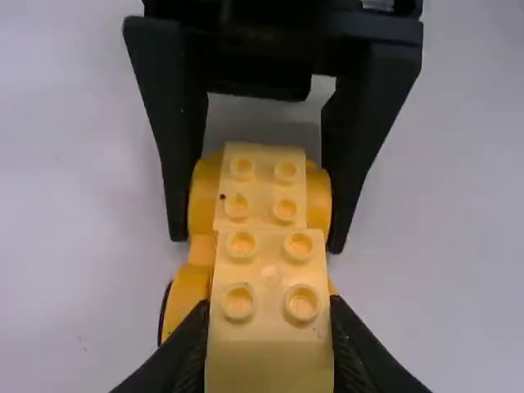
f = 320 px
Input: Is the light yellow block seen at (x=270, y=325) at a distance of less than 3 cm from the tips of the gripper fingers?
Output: Yes
